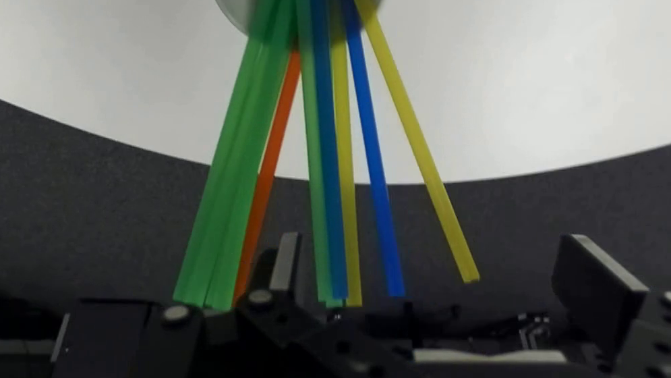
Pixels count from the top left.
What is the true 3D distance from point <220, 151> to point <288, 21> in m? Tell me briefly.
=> A straight line from point <220, 151> to point <288, 21> would be 0.079 metres long.
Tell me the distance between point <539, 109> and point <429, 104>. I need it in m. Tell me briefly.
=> The distance from point <539, 109> to point <429, 104> is 0.111 metres.
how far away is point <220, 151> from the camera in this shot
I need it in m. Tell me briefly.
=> Measured from the camera, point <220, 151> is 0.230 metres away.
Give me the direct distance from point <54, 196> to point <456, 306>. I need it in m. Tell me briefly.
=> The direct distance between point <54, 196> and point <456, 306> works out to 2.448 metres.
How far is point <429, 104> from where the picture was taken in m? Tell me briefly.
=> Point <429, 104> lies at roughly 0.450 metres from the camera.
